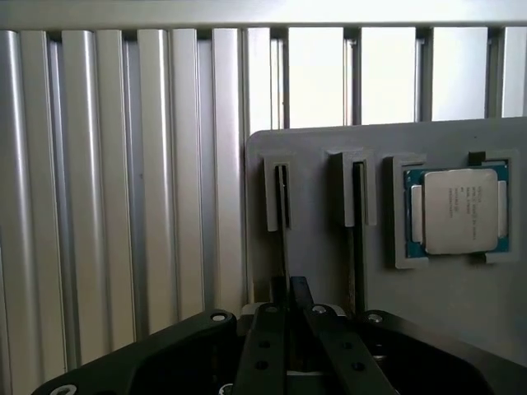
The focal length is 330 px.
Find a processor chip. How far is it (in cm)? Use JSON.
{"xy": [459, 197], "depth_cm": 15.9}
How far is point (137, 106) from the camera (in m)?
0.18
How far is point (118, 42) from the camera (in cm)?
17.4
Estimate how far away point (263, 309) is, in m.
0.12
